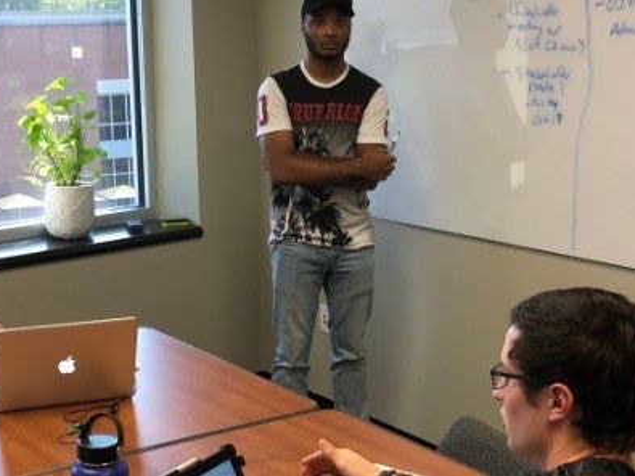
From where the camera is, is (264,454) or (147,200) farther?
(147,200)

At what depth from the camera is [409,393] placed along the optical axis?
443cm

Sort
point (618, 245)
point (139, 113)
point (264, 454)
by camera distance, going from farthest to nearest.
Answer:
point (139, 113)
point (618, 245)
point (264, 454)

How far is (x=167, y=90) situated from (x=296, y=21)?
0.63 meters

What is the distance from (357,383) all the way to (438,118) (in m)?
0.97

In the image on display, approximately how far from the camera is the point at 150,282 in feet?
15.7

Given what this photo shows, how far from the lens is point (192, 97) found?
15.8ft

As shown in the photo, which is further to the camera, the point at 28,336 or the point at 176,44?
the point at 176,44

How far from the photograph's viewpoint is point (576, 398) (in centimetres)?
162

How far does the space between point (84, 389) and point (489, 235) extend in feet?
5.78

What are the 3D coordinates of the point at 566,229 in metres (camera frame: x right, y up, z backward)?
(0.77, 0.03, -3.73)

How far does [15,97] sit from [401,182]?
153 cm

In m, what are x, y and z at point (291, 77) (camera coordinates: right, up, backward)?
(-0.09, 0.54, -4.12)

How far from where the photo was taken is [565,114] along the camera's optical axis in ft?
12.1

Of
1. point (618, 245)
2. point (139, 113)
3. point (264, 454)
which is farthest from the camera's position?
point (139, 113)

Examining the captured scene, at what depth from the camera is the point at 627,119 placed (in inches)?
138

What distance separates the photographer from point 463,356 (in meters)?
4.18

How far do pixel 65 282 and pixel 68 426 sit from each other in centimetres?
203

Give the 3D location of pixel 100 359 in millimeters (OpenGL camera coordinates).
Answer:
(-489, -273, -2661)

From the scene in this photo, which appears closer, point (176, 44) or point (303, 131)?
point (303, 131)

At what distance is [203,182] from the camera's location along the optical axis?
16.0 ft

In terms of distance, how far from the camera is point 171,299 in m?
4.88

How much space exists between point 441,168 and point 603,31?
825 mm
